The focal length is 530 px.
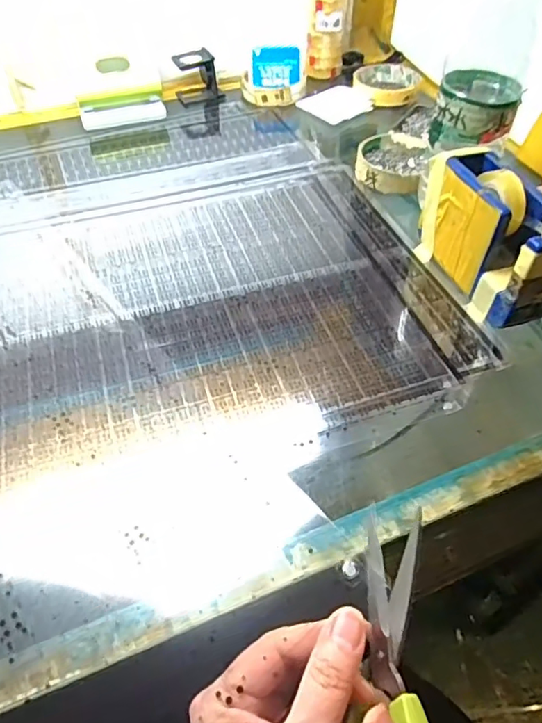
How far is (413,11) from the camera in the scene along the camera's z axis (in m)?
0.729

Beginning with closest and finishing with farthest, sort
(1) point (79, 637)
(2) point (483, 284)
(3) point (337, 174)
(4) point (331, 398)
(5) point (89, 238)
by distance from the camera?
1. (1) point (79, 637)
2. (4) point (331, 398)
3. (2) point (483, 284)
4. (5) point (89, 238)
5. (3) point (337, 174)

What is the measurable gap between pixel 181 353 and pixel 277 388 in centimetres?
7.7

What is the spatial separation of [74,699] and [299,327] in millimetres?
406

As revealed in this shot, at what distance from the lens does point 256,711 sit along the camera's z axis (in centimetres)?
23.0

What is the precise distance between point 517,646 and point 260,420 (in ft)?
3.045

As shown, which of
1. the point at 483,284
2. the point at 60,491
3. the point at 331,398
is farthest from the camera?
the point at 483,284

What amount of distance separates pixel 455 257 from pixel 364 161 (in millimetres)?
174

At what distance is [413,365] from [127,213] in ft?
1.020

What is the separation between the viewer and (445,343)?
39.5 cm

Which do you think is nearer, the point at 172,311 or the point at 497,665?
the point at 172,311

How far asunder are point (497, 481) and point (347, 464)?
9.3cm

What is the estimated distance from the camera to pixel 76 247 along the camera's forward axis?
1.557 feet

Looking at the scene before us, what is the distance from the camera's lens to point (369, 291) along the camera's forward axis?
43.3cm

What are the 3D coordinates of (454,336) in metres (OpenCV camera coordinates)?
(0.138, -0.019, 0.400)

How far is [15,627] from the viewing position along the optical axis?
267 millimetres

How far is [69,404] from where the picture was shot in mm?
358

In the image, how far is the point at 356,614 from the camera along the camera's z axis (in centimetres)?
23.7

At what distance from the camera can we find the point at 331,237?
48.4 centimetres

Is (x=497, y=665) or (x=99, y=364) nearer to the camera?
(x=99, y=364)

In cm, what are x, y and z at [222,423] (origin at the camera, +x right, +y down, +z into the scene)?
(-3.2, 4.0, 34.3)

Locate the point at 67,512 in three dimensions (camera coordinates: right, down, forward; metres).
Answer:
(-0.117, 0.087, 0.306)

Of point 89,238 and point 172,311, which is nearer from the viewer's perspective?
point 172,311
